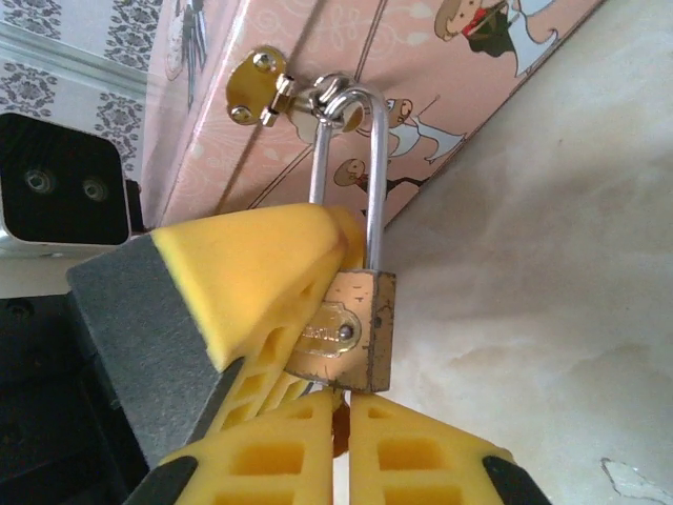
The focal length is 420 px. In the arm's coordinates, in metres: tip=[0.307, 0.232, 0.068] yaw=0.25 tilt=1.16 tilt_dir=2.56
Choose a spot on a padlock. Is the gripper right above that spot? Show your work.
Padlock: at (352, 326)
Going straight down, the gripper lands at: (499, 404)
Offset right in the picture: about 0.010 m (measured in the arm's xy plane; from this camera angle, the point appears left of the landing spot)
Offset up in the picture: about 0.018 m
Picture right, in the arm's axes = (cos(yaw), sin(yaw)) = (cos(0.25), sin(0.25)) = (0.969, 0.247)
Picture up, in the arm's axes = (-sin(yaw), cos(yaw)) = (-0.247, 0.969)
Move = offset right * picture right + offset up * picture up = 0.010 * (0.969, 0.247) + 0.018 * (-0.247, 0.969) = (0.005, 0.020) m
New position = tip + move = (0.307, 0.232) + (0.005, 0.020) = (0.312, 0.252) m
Length of the move = sqrt(0.005^2 + 0.020^2) = 0.021 m
Lined up (within 0.02 m)? 0.021 >= 0.02, so no
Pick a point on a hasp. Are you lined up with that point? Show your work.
Hasp: at (258, 84)
Going straight down, the gripper lands at: (499, 404)
Offset right in the picture: about 0.000 m
Offset up in the picture: about 0.078 m
Picture right, in the arm's axes = (cos(yaw), sin(yaw)) = (cos(0.25), sin(0.25)) = (0.969, 0.247)
Picture up, in the arm's axes = (-sin(yaw), cos(yaw)) = (-0.247, 0.969)
Move = offset right * picture right + offset up * picture up = 0.000 * (0.969, 0.247) + 0.078 * (-0.247, 0.969) = (-0.019, 0.076) m
New position = tip + move = (0.307, 0.232) + (-0.019, 0.076) = (0.288, 0.308) m
Length of the move = sqrt((-0.019)^2 + 0.076^2) = 0.078 m
Lined up (within 0.02 m)? 0.078 >= 0.02, so no
